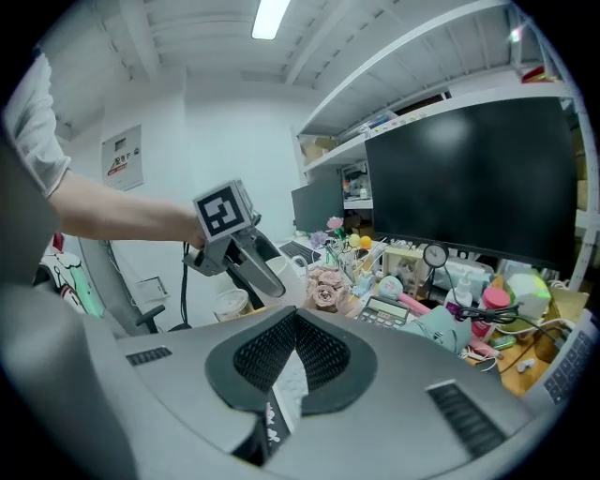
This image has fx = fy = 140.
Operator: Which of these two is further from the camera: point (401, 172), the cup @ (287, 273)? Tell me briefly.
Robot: Point (401, 172), it's more distant.
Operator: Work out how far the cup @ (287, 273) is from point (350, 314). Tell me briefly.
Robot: Estimated: 26.6 cm.
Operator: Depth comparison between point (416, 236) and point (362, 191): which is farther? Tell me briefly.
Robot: Point (362, 191), it's more distant.
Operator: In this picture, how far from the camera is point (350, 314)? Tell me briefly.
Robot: About 36.7 cm.
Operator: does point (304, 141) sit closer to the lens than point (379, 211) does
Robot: no
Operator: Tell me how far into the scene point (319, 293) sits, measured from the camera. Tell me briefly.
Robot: 35.3 cm.
